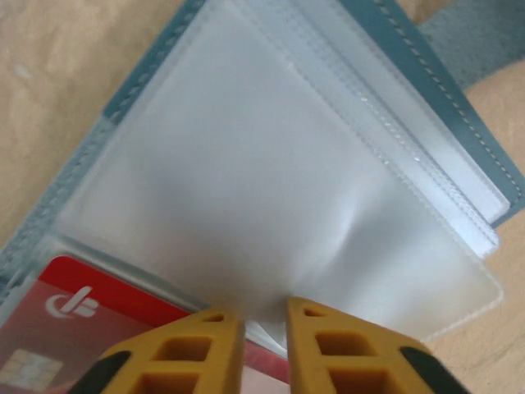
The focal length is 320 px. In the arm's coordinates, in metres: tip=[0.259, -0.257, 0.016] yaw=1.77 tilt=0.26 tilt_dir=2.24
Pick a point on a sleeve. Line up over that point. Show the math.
Sleeve: at (262, 180)
Spot straight below the gripper: (261, 311)
Gap right in the image ≈ -0.001 m
Gap up in the image ≈ 0.042 m
Image right, in the arm's axes = (cos(yaw), sin(yaw)) = (cos(1.77), sin(1.77)) = (-0.198, 0.980)
Image up, in the arm's axes = (-sin(yaw), cos(yaw)) = (-0.980, -0.198)
Move = gap right * image right + gap up * image up = -0.001 * (-0.198, 0.980) + 0.042 * (-0.980, -0.198) = (-0.041, -0.009) m
New position = tip + move = (0.259, -0.257) + (-0.041, -0.009) = (0.218, -0.266) m
Length of the move = sqrt((-0.041)^2 + (-0.009)^2) = 0.042 m
Lined up to begin with (within 0.02 m)? 0.042 >= 0.02, so no
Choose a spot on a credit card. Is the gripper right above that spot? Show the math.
Credit card: at (89, 308)
Spot straight below the gripper: (261, 311)
Gap right in the image ≈ -0.045 m
Gap up in the image ≈ 0.011 m
Image right, in the arm's axes = (cos(yaw), sin(yaw)) = (cos(1.77), sin(1.77)) = (-0.198, 0.980)
Image up, in the arm's axes = (-sin(yaw), cos(yaw)) = (-0.980, -0.198)
Move = gap right * image right + gap up * image up = -0.045 * (-0.198, 0.980) + 0.011 * (-0.980, -0.198) = (-0.002, -0.046) m
New position = tip + move = (0.259, -0.257) + (-0.002, -0.046) = (0.257, -0.303) m
Length of the move = sqrt((-0.002)^2 + (-0.046)^2) = 0.046 m
Lined up (within 0.02 m)? 0.046 >= 0.02, so no
